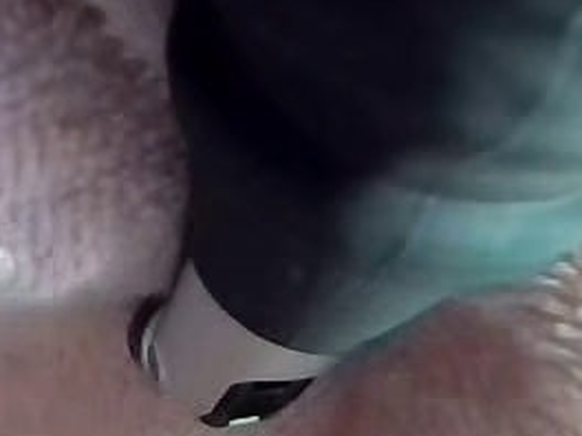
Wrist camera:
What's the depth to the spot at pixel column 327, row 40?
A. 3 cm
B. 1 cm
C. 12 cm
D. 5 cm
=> D
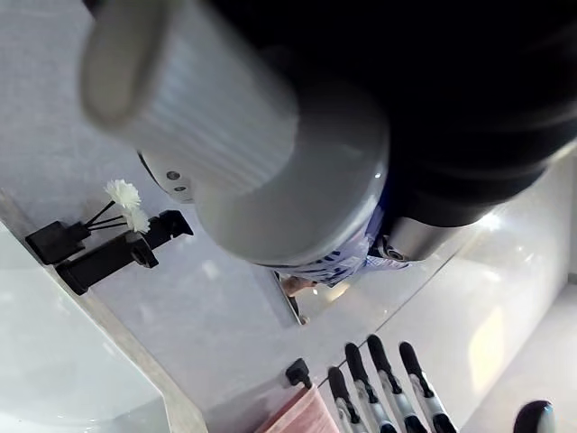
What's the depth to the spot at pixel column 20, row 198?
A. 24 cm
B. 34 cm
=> B
